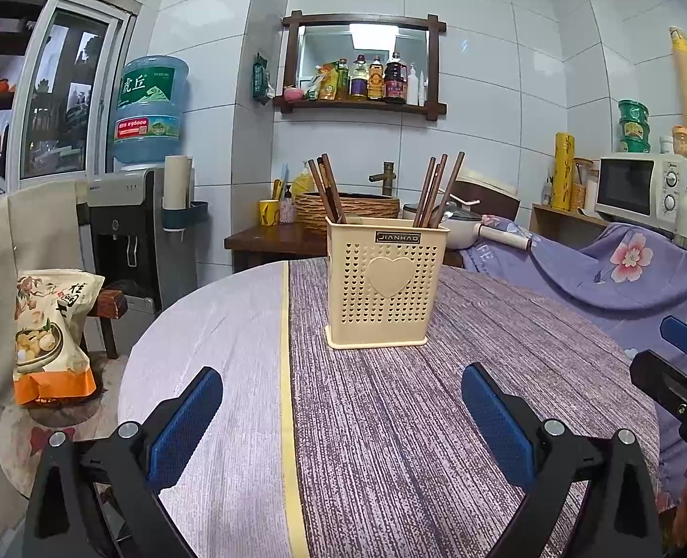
<question>closer one? the spot at (337, 128) / the spot at (549, 339)</question>
<answer>Between the spot at (337, 128) and the spot at (549, 339), the one closer to the camera is the spot at (549, 339).</answer>
<question>Who's farther from the camera here, the spot at (522, 120) or the spot at (267, 514)?</question>
<answer>When the spot at (522, 120) and the spot at (267, 514) are compared by camera distance, the farther is the spot at (522, 120).</answer>
<question>Estimate the distance between the camera and the spot at (426, 167). Answer in centimeters.</question>
<answer>The spot at (426, 167) is at a depth of 123.0 centimetres.</answer>
